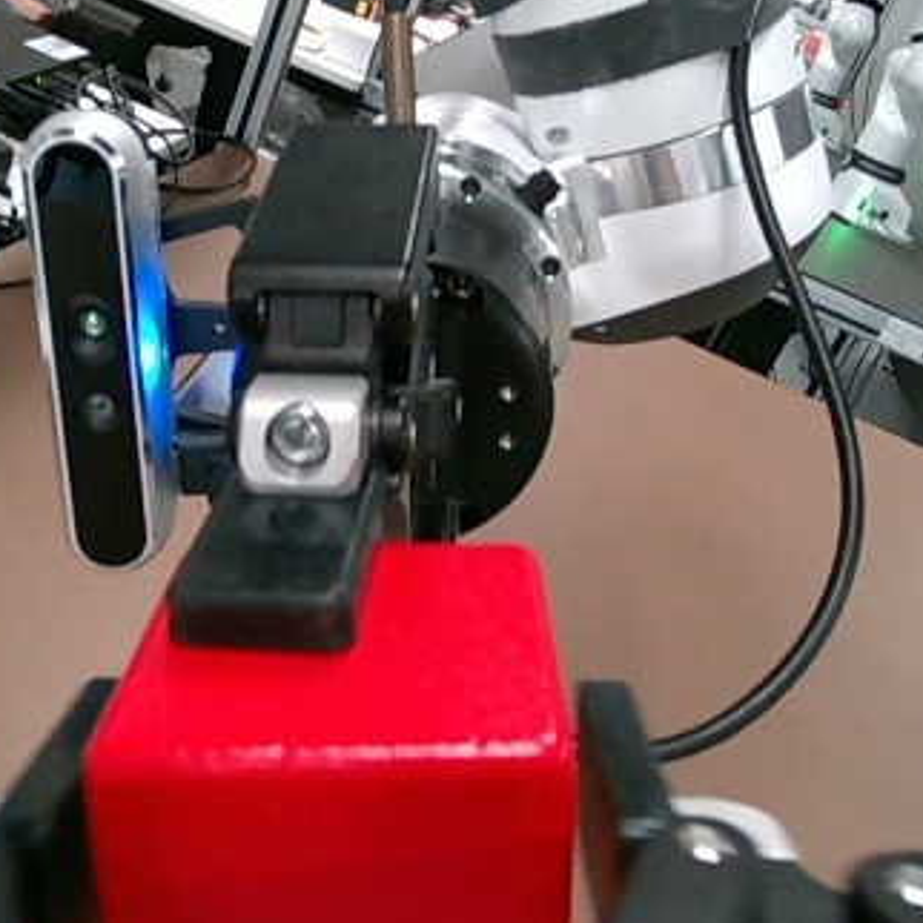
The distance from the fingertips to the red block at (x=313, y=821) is 0.04 m.
